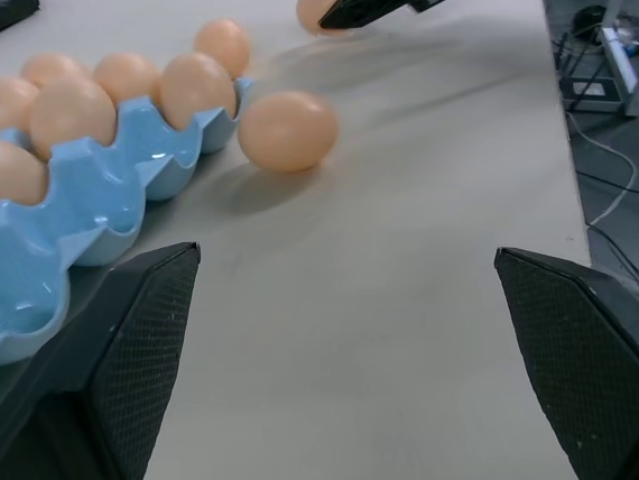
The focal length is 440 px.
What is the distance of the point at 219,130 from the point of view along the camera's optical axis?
0.800ft

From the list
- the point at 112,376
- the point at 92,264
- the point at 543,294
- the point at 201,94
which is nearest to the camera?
the point at 112,376

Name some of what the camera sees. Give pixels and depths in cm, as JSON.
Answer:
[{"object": "carton", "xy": [94, 213], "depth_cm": 19.7}]

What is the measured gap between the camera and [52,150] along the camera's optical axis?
0.664 ft

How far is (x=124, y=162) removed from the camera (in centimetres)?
21.9

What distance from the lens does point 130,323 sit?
65 mm

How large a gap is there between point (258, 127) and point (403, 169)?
0.077 metres

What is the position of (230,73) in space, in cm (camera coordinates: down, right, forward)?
(-11.5, -6.1, 30.0)

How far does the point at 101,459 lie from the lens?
2.40 inches

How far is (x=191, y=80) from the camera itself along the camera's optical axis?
244 mm

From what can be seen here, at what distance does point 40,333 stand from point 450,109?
0.237 metres

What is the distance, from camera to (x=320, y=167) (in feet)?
0.784

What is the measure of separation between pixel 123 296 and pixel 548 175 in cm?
20.8

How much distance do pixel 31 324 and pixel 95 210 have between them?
0.056 meters

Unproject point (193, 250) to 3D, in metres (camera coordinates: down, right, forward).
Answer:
(0.002, -0.028, 0.098)

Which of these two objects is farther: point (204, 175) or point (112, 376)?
point (204, 175)

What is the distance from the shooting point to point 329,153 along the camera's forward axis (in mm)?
247

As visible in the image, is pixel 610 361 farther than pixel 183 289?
No
